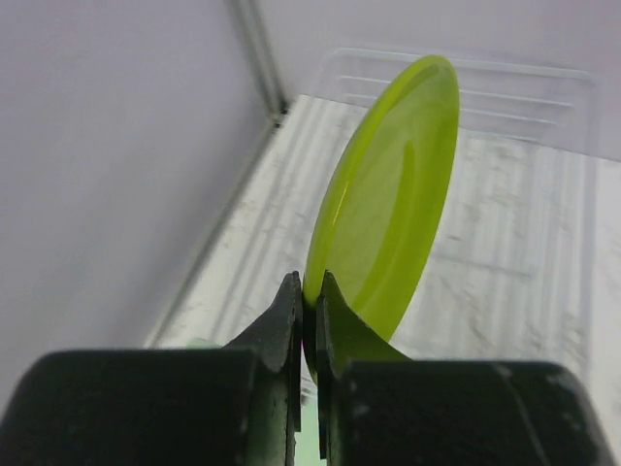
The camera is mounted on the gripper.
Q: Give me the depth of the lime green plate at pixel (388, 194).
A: approximately 0.198 m
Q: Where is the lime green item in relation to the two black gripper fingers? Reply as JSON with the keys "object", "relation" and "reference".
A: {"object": "lime green item", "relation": "between", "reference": "black gripper fingers"}
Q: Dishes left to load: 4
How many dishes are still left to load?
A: 4 dishes
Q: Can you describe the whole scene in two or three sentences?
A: A black two-fingered gripper holds a round, lime green plate-like item up on its edge. Behind it, out of focus, is a white rack or basket with long parallel bars. A plain grey surface fills the left side of the view.
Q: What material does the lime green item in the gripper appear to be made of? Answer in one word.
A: Plastic
